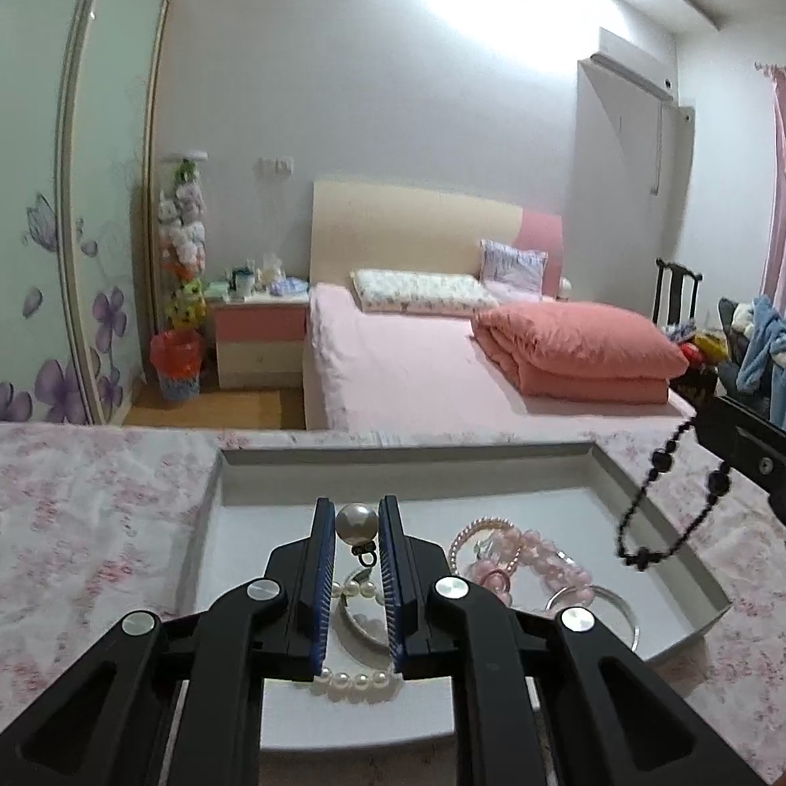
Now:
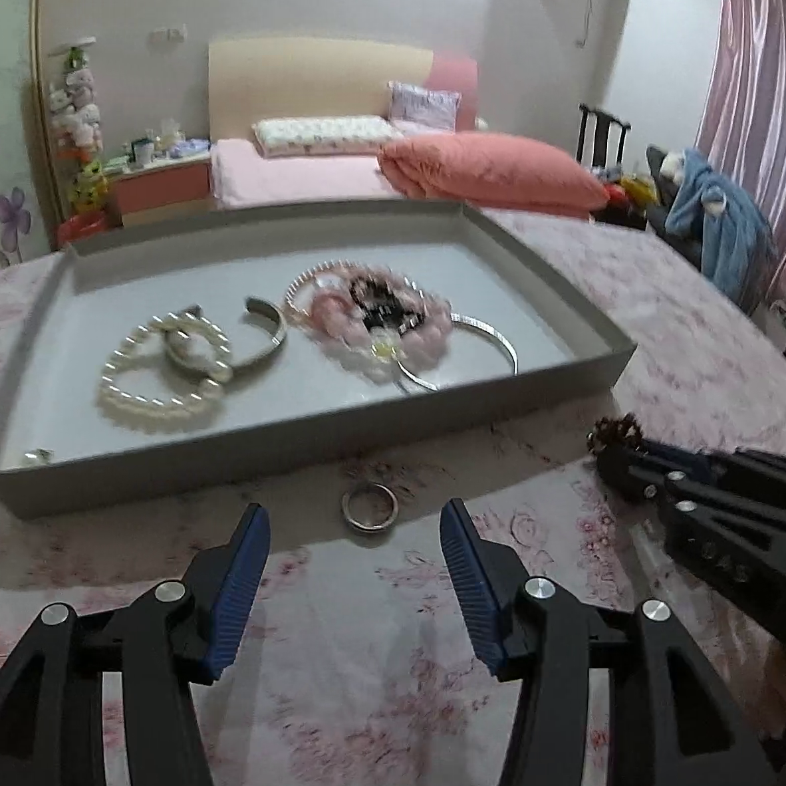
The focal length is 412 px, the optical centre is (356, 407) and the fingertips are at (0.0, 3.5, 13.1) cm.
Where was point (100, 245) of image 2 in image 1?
[248, 458]
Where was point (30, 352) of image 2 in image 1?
[198, 577]
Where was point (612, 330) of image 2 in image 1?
[718, 592]
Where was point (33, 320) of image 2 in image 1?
[197, 541]
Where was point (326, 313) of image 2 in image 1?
[491, 588]
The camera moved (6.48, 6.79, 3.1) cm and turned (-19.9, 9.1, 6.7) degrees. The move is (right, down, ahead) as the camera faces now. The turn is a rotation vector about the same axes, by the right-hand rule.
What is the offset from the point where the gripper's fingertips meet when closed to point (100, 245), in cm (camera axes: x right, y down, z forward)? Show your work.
Match in image 1: (248, 458)
Lens distortion: too large to triangulate
Estimated depth ≈ 23.8 cm
Right of the camera ≈ -18.5 cm
Down from the camera ≈ -11.7 cm
From the fingertips = (right, down, depth) - fingertips = (-18.5, -11.7, 23.8) - (0.0, 3.5, 13.1) = (-18.5, -15.2, 10.7) cm
Is that point where the fingertips would close? no
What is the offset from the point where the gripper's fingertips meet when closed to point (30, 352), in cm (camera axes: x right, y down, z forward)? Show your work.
Match in image 1: (198, 577)
Lens distortion: too large to triangulate
Estimated depth ≈ 16.7 cm
Right of the camera ≈ -17.5 cm
Down from the camera ≈ -2.9 cm
From the fingertips = (right, down, depth) - fingertips = (-17.5, -2.9, 16.7) - (0.0, 3.5, 13.1) = (-17.5, -6.4, 3.6) cm
Is that point where the fingertips would close? no
